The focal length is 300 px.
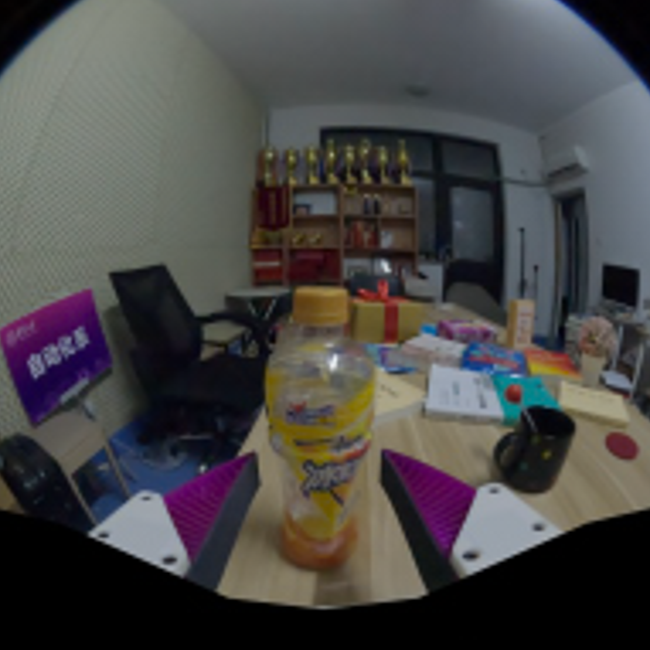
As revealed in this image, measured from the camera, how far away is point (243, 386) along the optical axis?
1.340m

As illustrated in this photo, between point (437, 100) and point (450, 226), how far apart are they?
170.2 cm

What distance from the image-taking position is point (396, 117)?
9.715ft

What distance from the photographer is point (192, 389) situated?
3.998ft

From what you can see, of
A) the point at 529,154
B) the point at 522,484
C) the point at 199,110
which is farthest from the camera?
the point at 529,154

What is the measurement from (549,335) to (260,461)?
445.1 cm

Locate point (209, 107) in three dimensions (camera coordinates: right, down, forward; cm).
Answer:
(-94.5, -181.7, 180.8)

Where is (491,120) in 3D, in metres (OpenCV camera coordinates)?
(2.247, -2.807, 2.784)

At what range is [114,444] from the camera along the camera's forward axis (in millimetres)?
1211

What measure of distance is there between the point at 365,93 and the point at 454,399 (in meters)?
3.687

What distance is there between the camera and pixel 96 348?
3.670ft

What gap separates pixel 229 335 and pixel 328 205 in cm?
187.2

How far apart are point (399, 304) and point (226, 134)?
245.8 centimetres

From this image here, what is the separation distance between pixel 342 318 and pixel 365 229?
10.006 ft

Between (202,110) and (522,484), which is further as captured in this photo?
(202,110)

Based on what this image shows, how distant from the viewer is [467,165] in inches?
119.60

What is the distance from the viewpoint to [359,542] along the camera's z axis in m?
0.219

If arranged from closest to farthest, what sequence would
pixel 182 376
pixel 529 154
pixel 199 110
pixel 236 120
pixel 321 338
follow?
1. pixel 321 338
2. pixel 182 376
3. pixel 199 110
4. pixel 236 120
5. pixel 529 154

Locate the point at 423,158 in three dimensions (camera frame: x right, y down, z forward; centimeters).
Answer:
(120.2, -205.6, 309.0)

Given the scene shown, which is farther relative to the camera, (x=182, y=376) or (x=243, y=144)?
(x=243, y=144)

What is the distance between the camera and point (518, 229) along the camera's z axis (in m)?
3.126

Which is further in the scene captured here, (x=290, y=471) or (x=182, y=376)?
(x=182, y=376)

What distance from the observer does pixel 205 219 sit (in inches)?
85.14
